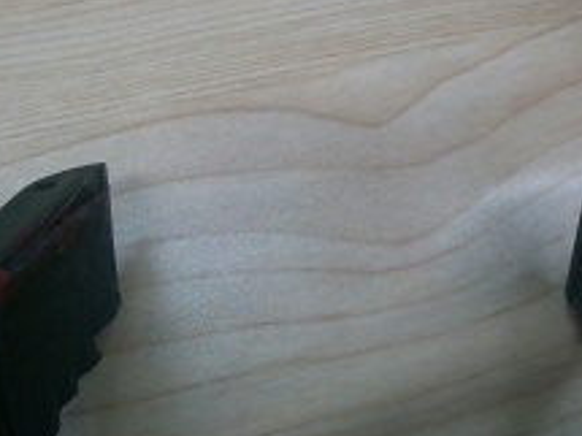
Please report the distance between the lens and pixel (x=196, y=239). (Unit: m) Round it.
0.14 meters
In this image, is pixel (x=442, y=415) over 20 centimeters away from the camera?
no
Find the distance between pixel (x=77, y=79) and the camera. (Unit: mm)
151 millimeters
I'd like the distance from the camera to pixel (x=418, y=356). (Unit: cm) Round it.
13 centimeters
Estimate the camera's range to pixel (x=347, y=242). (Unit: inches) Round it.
6 inches
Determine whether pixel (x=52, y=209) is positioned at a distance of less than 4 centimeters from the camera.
no
